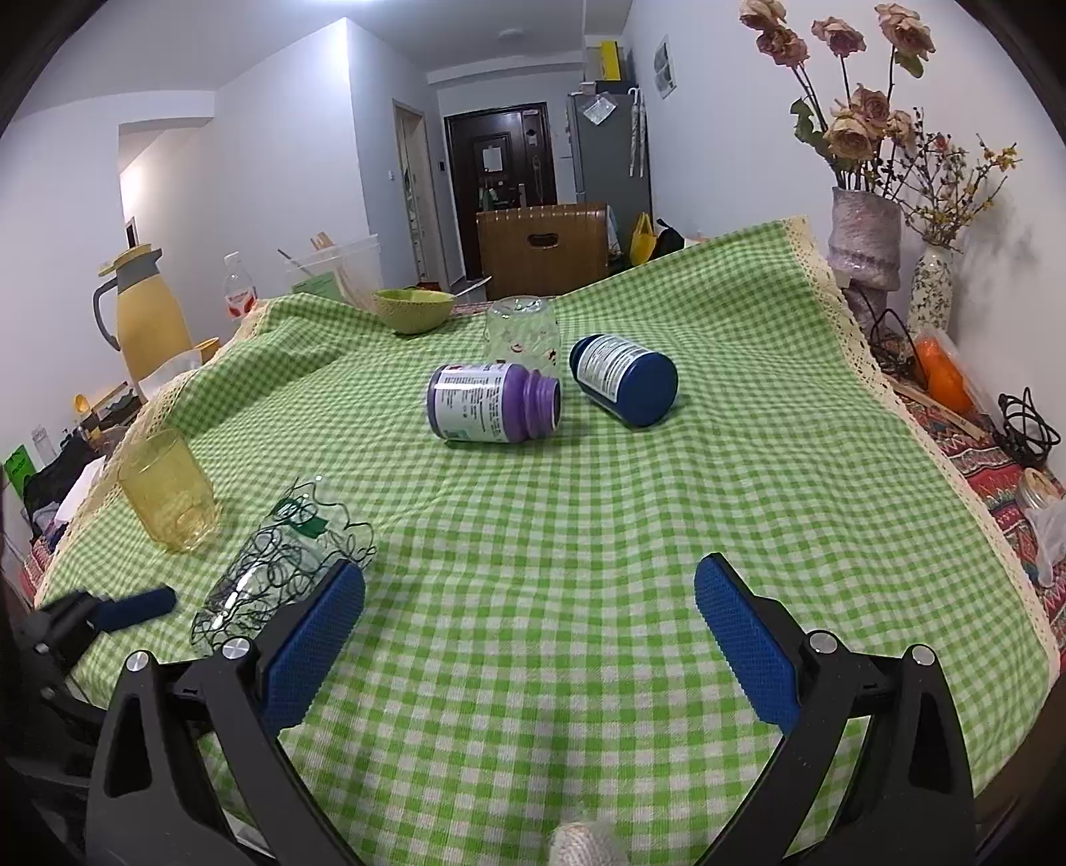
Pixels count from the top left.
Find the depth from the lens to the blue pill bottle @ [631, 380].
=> 30.6 centimeters
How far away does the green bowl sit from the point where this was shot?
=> 57.4 centimeters
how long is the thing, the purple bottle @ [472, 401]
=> 10.3 centimeters
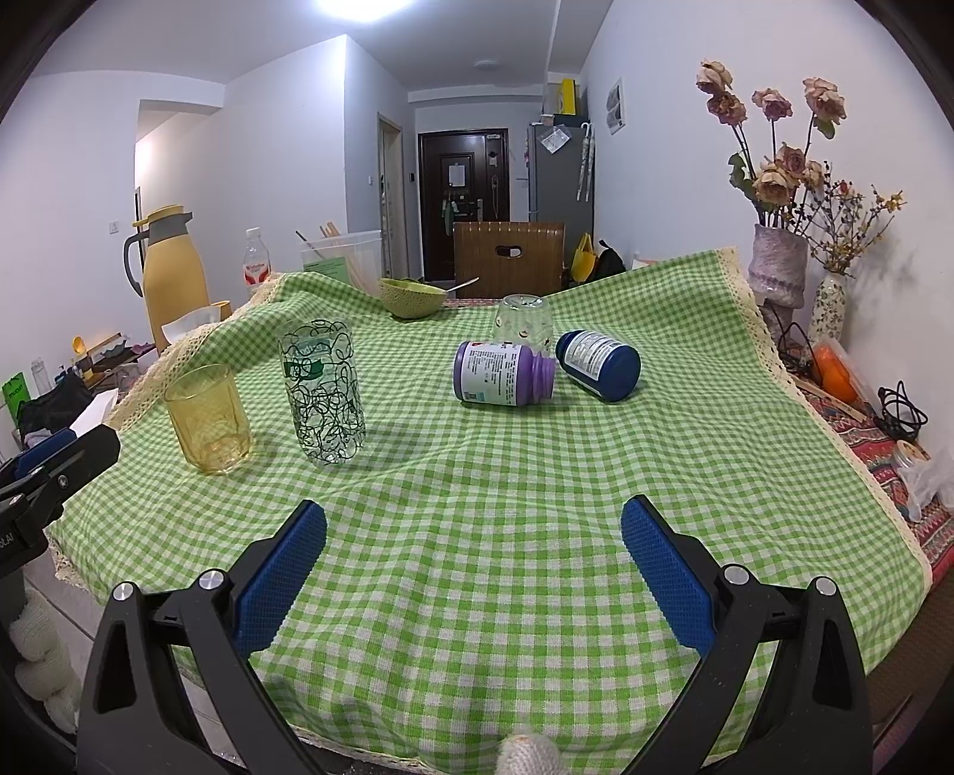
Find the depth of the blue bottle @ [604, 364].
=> 35.8 centimeters
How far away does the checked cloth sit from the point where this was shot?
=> 18.7 centimeters
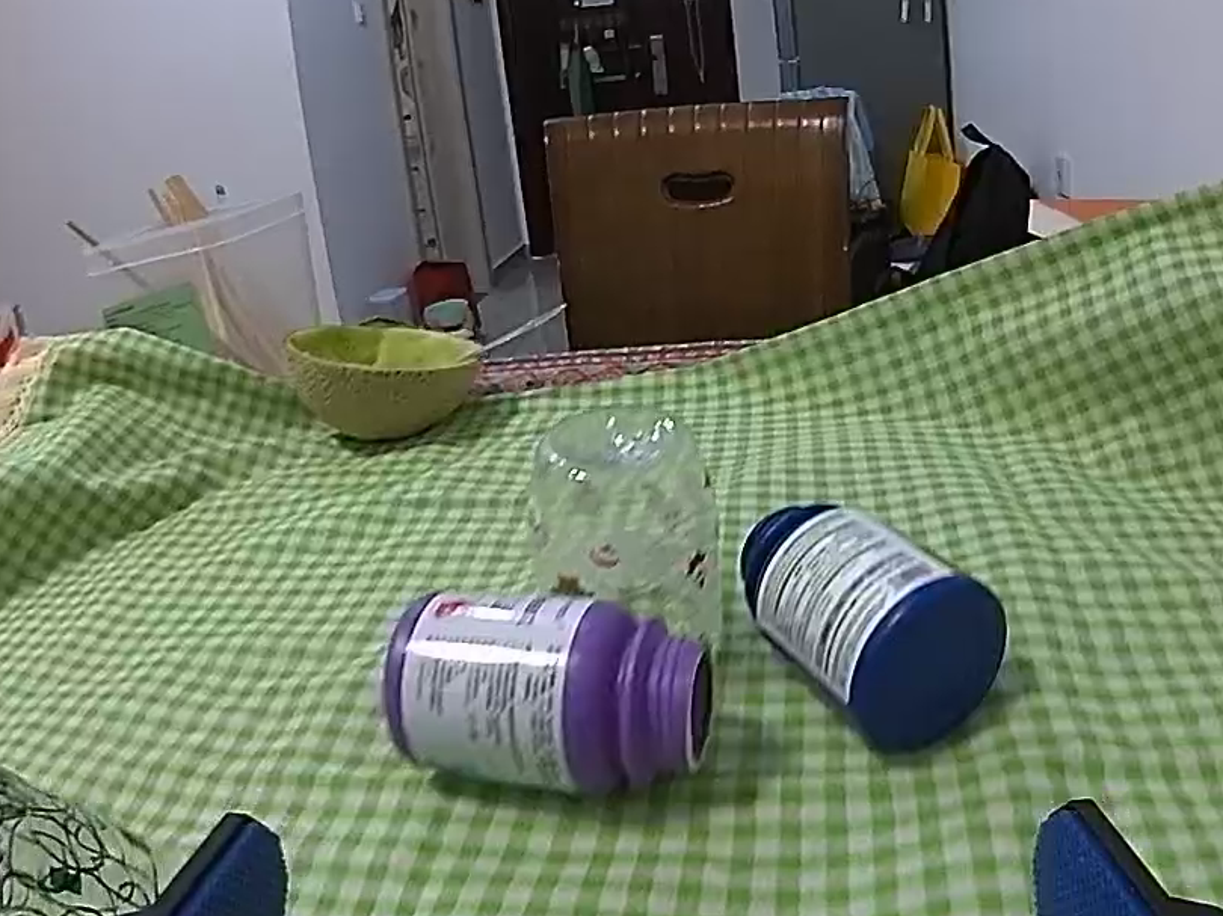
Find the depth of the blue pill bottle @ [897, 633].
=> 27.7 centimeters
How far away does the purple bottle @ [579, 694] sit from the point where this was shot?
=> 27.0 centimeters
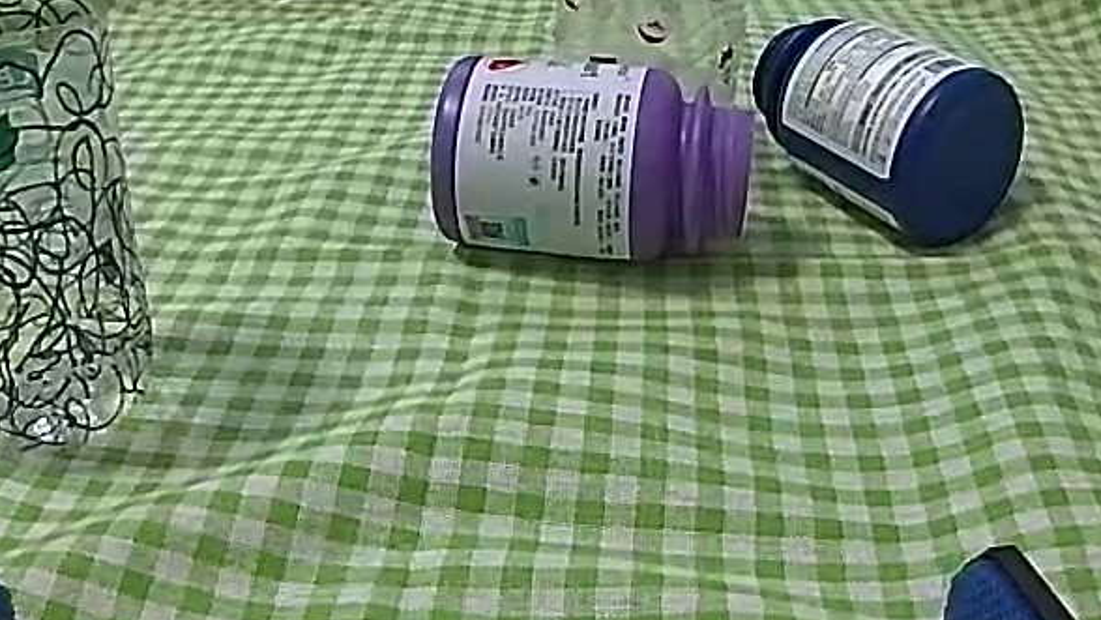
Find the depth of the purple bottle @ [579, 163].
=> 34.6 centimeters
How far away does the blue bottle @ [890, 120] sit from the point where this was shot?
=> 35.9 centimeters
